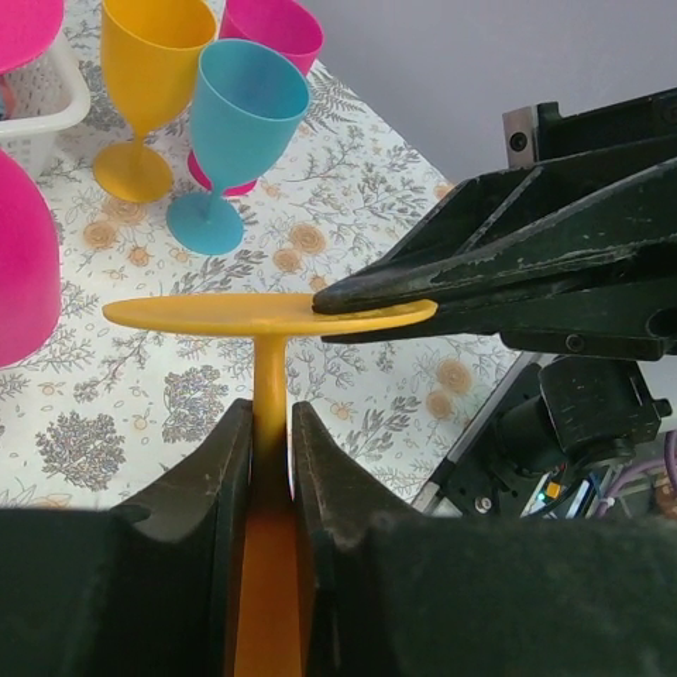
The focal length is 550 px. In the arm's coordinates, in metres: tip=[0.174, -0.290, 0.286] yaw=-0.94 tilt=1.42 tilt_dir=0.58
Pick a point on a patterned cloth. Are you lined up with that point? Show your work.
Patterned cloth: at (74, 426)
Spot straight below the gripper: (265, 414)
Error right in the image ≈ -0.055 m
Error up in the image ≈ 0.094 m (measured in the arm's xy plane; from this camera angle, the point appears below the landing spot)
Image right, in the arm's axes = (cos(yaw), sin(yaw)) = (cos(-0.94), sin(-0.94)) = (0.590, -0.808)
Image up, in the arm's axes = (-sin(yaw), cos(yaw)) = (0.808, 0.590)
Move = error right × image right + error up × image up = -0.055 × (0.590, -0.808) + 0.094 × (0.808, 0.590) = (0.044, 0.100) m
Goal = tip + move = (0.174, -0.290) + (0.044, 0.100) = (0.218, -0.190) m
Length of the move = √(0.044² + 0.100²) = 0.109 m
Lined up (within 0.02 m)? 0.109 ≥ 0.02, so no
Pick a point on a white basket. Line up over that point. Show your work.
White basket: at (48, 85)
Spot straight below the gripper: (265, 414)
Error right in the image ≈ -0.126 m
Error up in the image ≈ 0.343 m
Image right, in the arm's axes = (cos(yaw), sin(yaw)) = (cos(-0.94), sin(-0.94)) = (0.590, -0.808)
Image up, in the arm's axes = (-sin(yaw), cos(yaw)) = (0.808, 0.590)
Move = error right × image right + error up × image up = -0.126 × (0.590, -0.808) + 0.343 × (0.808, 0.590) = (0.203, 0.304) m
Goal = tip + move = (0.174, -0.290) + (0.203, 0.304) = (0.377, 0.014) m
Length of the move = √(0.203² + 0.304²) = 0.366 m
Lined up already (within 0.02 m)? 0.366 ≥ 0.02, so no
